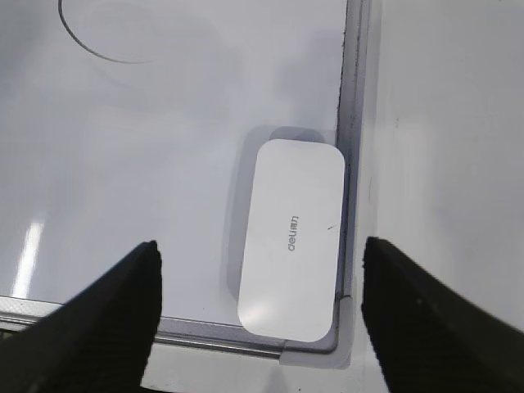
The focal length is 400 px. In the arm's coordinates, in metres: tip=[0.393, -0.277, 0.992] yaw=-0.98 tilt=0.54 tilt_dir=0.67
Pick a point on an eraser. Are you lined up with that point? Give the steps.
Eraser: pixel (292, 239)
Going straight down, the gripper lands at: (265, 245)
Offset right in the image ≈ 0.017 m
Offset up in the image ≈ 0.004 m
Image right, in the arm's axes = (cos(yaw), sin(yaw)) = (cos(-0.98), sin(-0.98)) = (0.557, -0.830)
Image up, in the arm's axes = (-sin(yaw), cos(yaw)) = (0.830, 0.557)
Move = offset right × image right + offset up × image up = 0.017 × (0.557, -0.830) + 0.004 × (0.830, 0.557) = (0.013, -0.012) m
Goal = tip + move = (0.393, -0.277) + (0.013, -0.012) = (0.406, -0.289) m
Distance to move = √(0.013² + (-0.012)²) = 0.018 m
Lined up (within 0.02 m)? 0.018 < 0.02, so yes
